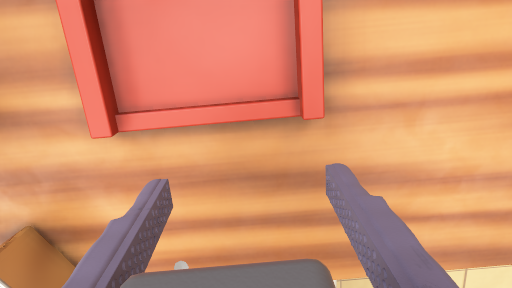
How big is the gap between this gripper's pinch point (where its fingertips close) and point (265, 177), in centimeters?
12.5

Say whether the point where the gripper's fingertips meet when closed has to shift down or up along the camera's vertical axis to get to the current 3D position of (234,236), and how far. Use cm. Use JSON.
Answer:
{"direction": "down", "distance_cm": 6.7}

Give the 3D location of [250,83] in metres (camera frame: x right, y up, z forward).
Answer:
(-0.004, 0.048, 0.255)

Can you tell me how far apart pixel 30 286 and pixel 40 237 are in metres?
0.05

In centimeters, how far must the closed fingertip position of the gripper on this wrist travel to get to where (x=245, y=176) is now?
12.3

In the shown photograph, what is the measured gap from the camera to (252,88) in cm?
25.6

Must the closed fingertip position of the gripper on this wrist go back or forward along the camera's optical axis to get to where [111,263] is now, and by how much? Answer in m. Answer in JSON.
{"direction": "back", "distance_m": 0.065}

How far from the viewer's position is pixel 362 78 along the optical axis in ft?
0.87

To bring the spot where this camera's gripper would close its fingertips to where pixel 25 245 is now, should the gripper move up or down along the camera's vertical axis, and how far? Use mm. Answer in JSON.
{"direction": "down", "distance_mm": 68}

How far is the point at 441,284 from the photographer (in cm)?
8.2

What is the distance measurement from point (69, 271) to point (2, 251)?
61 millimetres

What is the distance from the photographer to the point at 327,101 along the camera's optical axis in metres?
0.27

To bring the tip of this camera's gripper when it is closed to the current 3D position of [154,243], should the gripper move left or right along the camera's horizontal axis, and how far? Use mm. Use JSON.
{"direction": "left", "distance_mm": 39}

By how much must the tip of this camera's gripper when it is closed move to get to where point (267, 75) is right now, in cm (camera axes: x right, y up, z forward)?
(1.3, 7.6, 8.6)

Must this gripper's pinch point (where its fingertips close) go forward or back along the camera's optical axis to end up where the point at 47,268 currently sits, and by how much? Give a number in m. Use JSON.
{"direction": "forward", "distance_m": 0.120}

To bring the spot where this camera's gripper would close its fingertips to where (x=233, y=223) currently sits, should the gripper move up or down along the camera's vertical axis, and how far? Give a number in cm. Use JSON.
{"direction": "down", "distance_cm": 5.4}

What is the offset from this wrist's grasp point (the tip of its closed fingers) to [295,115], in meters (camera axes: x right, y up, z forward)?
(0.036, 0.045, 0.089)

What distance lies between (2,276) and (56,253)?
0.173 feet

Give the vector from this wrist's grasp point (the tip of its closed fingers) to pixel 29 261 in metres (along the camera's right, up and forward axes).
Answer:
(-0.192, -0.080, 0.110)

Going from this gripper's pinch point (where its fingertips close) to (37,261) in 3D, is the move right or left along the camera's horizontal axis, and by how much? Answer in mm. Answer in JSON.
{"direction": "left", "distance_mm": 189}
